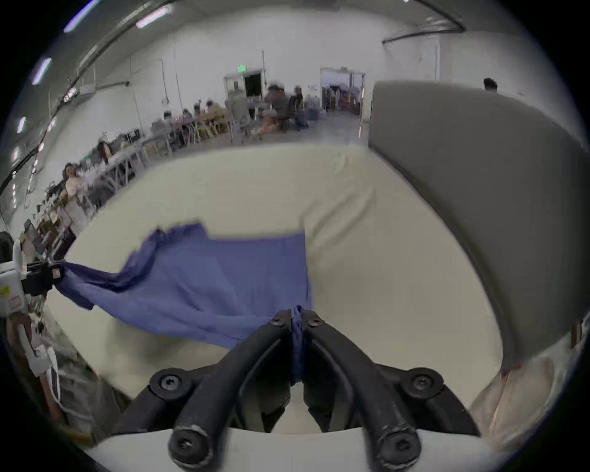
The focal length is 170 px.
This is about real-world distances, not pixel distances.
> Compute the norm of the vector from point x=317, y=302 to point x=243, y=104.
Around 132.5 inches.
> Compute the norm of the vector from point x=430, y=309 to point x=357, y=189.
Around 17.6 inches.
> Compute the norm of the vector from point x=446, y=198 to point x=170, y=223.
Around 36.8 inches.
